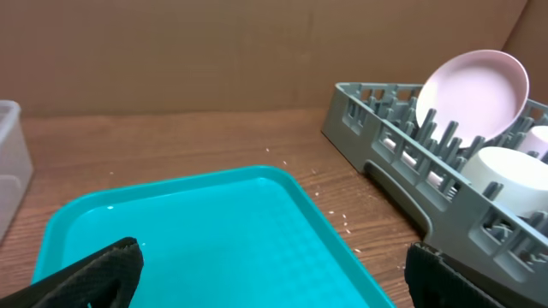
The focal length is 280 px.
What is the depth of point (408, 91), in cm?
63.6
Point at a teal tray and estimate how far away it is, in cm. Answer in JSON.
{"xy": [244, 248], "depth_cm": 31.9}
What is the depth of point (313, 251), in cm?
32.8
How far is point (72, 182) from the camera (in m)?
0.374
